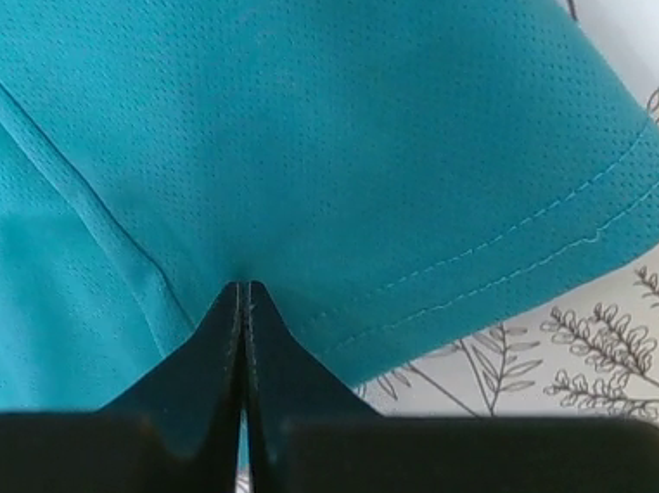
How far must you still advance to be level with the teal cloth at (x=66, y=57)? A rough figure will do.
4 cm
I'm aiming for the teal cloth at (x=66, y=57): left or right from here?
Left
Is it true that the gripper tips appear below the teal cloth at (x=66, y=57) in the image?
Yes
